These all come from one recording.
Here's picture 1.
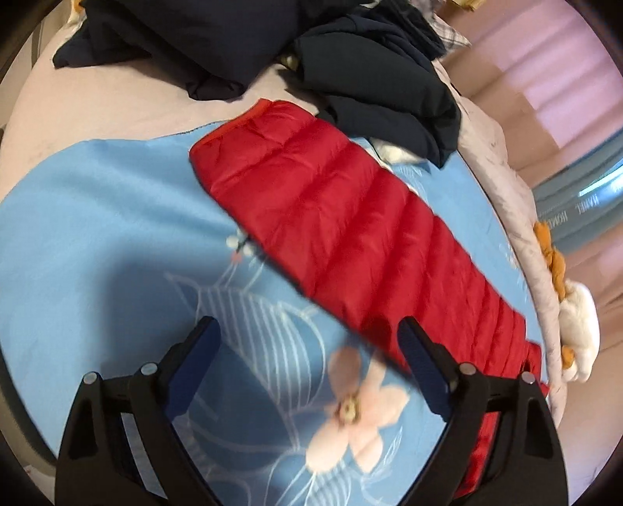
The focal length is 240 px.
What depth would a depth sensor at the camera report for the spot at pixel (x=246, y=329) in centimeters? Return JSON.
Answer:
{"value_cm": 11.1}
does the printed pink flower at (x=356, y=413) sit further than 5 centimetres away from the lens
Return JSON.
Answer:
{"value": true}
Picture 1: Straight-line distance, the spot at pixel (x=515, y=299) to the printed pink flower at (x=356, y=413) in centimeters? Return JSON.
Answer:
{"value_cm": 46.6}
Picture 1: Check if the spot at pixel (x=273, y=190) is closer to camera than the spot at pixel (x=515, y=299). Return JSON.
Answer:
{"value": true}
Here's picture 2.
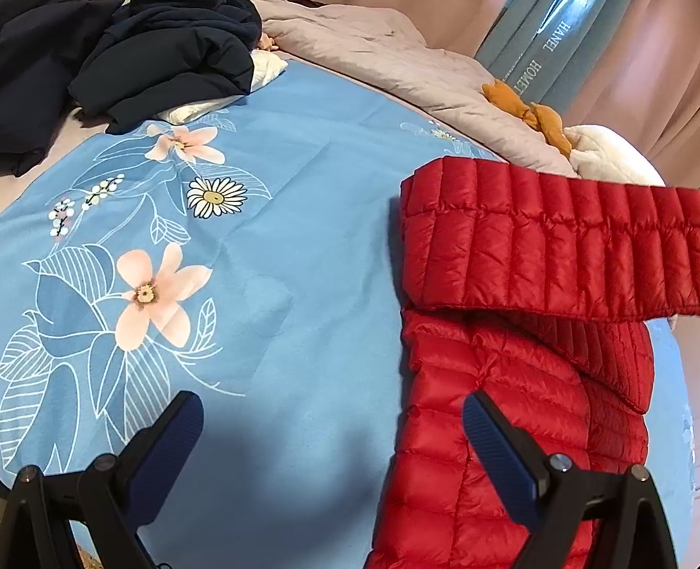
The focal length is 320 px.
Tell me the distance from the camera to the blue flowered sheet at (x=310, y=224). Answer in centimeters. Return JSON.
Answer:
{"value_cm": 28.6}
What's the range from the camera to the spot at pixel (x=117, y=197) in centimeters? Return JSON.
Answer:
{"value_cm": 22.7}
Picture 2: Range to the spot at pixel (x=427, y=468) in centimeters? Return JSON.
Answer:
{"value_cm": 17.4}
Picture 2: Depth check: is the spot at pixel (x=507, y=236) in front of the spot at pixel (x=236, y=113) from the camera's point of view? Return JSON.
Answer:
{"value": true}
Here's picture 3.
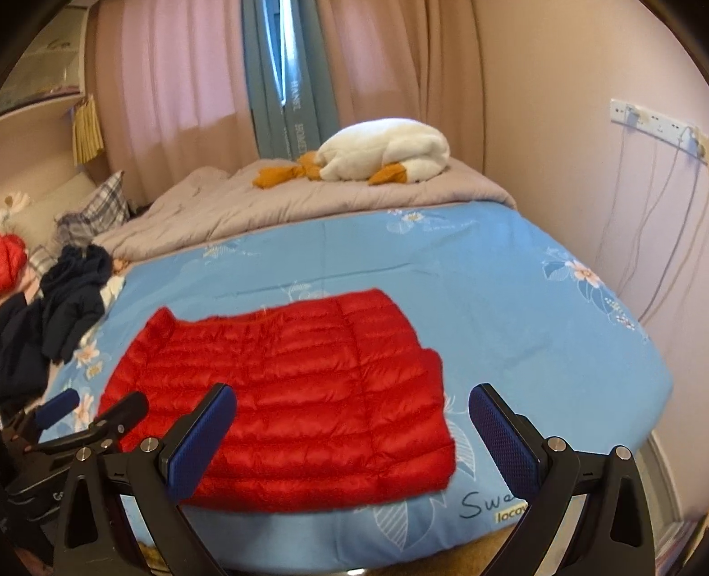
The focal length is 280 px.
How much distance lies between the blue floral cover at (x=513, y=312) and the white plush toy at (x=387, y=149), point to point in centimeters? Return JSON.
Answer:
{"value_cm": 66.6}
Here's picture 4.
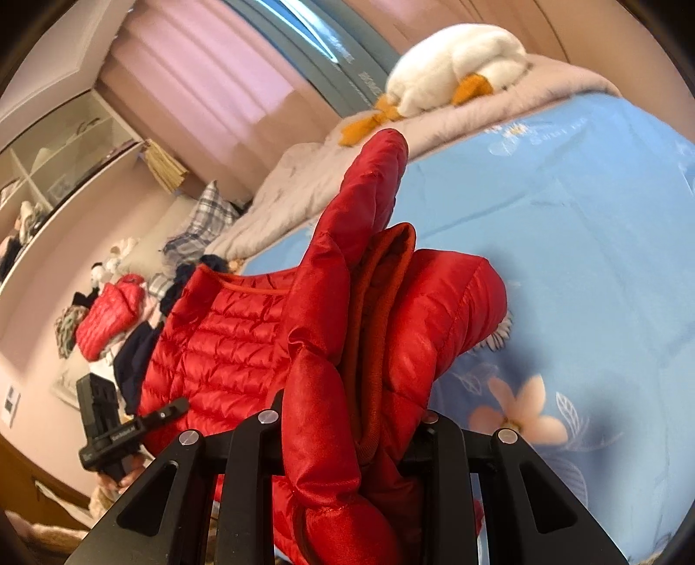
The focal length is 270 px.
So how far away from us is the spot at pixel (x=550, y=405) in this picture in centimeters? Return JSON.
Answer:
{"value_cm": 16.0}
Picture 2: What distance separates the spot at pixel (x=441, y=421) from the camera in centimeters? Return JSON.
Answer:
{"value_cm": 19.3}
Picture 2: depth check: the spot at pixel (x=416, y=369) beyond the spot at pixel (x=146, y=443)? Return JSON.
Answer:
{"value": true}
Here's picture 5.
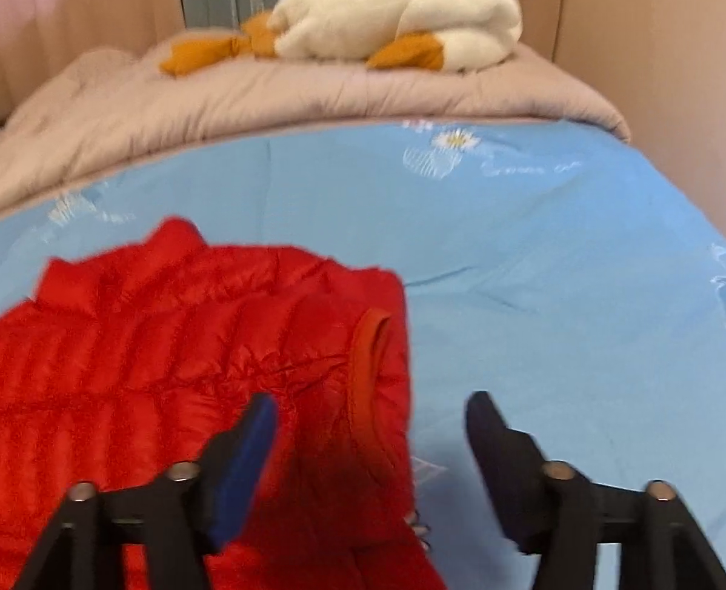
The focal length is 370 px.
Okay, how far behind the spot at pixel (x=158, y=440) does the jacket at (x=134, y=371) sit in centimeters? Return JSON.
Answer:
{"value_cm": 2.3}
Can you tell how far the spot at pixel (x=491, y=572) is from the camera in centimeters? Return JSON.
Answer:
{"value_cm": 15.3}
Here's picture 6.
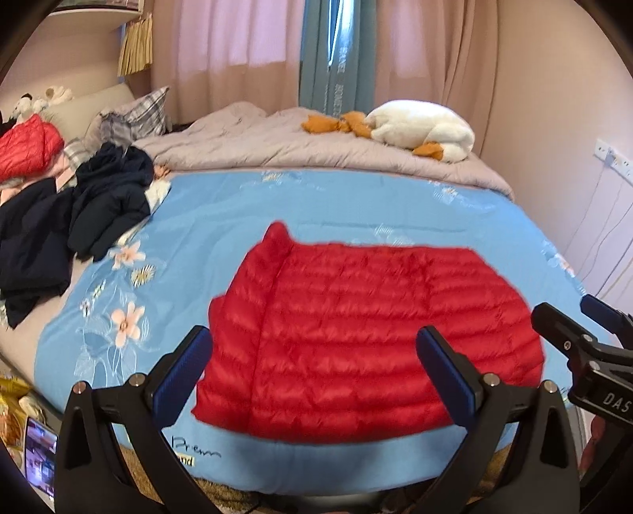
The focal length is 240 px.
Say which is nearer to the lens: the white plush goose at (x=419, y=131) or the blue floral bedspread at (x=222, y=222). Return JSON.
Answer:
{"value": "blue floral bedspread"}
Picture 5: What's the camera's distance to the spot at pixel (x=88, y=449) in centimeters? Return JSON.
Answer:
{"value_cm": 14.8}
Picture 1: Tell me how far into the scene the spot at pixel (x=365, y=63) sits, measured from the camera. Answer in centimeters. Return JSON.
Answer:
{"value_cm": 20.0}
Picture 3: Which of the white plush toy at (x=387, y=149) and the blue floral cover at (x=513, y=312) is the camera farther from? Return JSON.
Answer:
{"value": "white plush toy"}
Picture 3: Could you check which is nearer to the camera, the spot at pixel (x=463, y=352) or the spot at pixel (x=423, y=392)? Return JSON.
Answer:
{"value": "spot at pixel (x=423, y=392)"}
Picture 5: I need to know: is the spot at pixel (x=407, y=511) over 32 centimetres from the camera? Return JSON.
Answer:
{"value": false}
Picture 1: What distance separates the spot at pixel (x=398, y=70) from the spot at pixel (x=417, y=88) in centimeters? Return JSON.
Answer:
{"value_cm": 3.1}
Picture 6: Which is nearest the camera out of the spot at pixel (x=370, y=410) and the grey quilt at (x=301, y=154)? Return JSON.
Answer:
{"value": "spot at pixel (x=370, y=410)"}
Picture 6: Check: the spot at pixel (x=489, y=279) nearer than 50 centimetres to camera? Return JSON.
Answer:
{"value": true}
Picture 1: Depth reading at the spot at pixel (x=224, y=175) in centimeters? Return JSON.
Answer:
{"value_cm": 12.4}
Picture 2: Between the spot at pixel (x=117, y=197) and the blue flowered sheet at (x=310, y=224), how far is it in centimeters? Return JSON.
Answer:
{"value_cm": 18.4}
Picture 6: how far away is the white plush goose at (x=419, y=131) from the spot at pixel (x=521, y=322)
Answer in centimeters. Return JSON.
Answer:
{"value_cm": 82.0}
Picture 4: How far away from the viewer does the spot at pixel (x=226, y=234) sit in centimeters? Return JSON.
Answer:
{"value_cm": 110.6}
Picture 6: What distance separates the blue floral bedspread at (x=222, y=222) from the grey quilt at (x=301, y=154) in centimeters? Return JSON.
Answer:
{"value_cm": 39.9}
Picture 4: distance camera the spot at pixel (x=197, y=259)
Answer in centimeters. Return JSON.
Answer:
{"value_cm": 111.5}
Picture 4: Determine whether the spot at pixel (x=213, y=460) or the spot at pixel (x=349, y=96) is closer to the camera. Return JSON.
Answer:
{"value": "spot at pixel (x=213, y=460)"}
